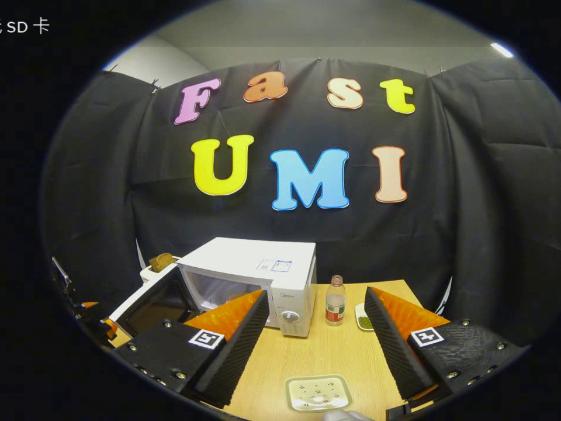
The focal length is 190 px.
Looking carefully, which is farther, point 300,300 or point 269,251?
point 269,251

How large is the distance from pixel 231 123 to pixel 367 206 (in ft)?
2.712

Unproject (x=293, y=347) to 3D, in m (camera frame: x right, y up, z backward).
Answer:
(0.011, -0.444, -0.406)

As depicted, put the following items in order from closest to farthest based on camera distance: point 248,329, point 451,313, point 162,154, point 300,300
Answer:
point 248,329
point 300,300
point 451,313
point 162,154

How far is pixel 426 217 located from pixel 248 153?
0.965 meters

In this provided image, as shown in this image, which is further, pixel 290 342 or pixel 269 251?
pixel 269 251

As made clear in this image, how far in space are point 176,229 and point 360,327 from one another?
1004 mm

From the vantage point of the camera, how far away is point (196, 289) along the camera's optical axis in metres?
0.548

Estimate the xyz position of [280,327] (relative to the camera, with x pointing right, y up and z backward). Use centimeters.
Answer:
(-1.6, -36.7, -43.1)

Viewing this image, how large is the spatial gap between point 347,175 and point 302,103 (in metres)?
0.474

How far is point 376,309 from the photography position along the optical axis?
10.4 centimetres

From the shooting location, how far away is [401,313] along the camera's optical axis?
8.4 cm

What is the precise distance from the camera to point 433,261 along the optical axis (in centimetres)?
73.1

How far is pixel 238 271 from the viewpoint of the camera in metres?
0.471

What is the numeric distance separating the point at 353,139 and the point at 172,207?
101.9cm

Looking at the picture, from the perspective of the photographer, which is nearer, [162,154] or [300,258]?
[300,258]

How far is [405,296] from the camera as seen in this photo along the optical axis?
54.8 centimetres

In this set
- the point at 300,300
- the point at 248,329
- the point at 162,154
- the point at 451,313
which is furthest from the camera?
the point at 162,154

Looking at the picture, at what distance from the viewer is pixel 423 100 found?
65.0 centimetres

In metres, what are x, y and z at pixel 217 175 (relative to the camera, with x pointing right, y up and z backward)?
(-0.323, 0.200, -0.905)

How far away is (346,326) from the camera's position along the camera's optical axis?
470 millimetres

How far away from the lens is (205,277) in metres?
0.543

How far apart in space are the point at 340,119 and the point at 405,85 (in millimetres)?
530
